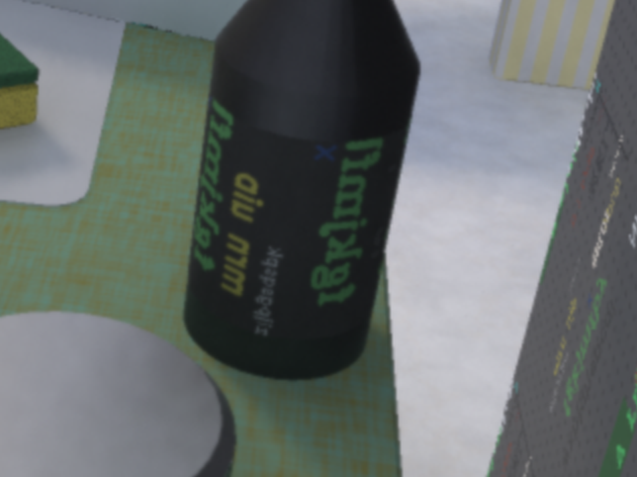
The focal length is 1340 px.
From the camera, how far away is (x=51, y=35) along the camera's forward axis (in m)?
0.592

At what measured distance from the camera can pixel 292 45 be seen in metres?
0.354

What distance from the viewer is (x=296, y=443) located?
0.377 meters

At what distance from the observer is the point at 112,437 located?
12.28 inches

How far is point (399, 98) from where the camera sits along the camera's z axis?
1.199 ft

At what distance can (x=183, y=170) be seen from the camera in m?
0.502
